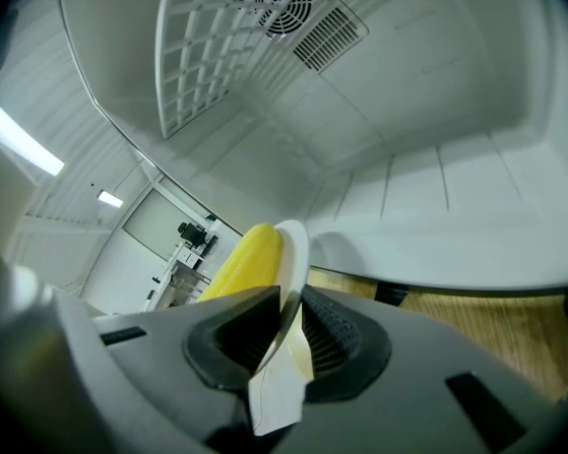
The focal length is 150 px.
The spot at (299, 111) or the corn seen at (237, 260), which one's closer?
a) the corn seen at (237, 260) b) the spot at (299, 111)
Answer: a
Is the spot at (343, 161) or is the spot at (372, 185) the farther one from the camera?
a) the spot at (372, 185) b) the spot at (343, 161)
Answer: b
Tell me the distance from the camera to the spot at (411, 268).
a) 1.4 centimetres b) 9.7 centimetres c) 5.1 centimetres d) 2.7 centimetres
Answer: b
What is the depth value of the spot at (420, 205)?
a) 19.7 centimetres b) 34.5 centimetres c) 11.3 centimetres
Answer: c
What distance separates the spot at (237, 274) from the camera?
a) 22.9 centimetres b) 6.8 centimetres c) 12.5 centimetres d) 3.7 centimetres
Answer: c
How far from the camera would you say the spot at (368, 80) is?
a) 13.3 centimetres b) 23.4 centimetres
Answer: a
